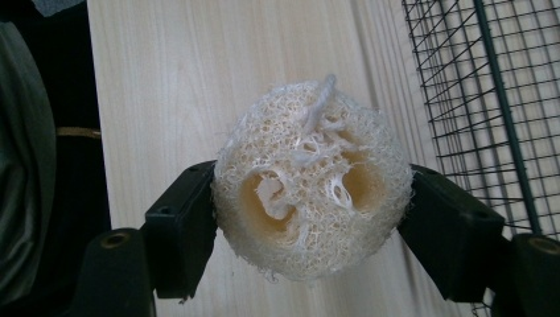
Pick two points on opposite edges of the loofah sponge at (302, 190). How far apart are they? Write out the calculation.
True size ≈ 5.6 cm
Opposite edges: (248, 262), (367, 108)
Size in the image = sqrt((367 - 248)^2 + (262 - 108)^2) = 195 px
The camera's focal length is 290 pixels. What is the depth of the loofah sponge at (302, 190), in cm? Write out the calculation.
Depth = focal length * true size / size in the image = 290 * 5.6 / 195 = 8.3 cm
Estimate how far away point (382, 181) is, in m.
0.081
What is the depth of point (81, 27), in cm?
33.9
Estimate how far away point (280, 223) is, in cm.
8.2
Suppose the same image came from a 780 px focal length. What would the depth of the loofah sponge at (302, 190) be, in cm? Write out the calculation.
Depth = focal length * true size / size in the image = 780 * 5.6 / 195 = 22.4 cm
